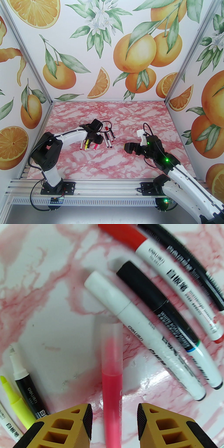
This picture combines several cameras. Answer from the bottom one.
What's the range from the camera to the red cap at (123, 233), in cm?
about 9 cm

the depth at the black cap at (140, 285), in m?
about 0.09 m

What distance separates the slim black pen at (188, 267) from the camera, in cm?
about 10 cm

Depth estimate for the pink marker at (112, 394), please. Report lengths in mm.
about 103 mm

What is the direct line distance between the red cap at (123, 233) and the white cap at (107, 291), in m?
about 0.05 m

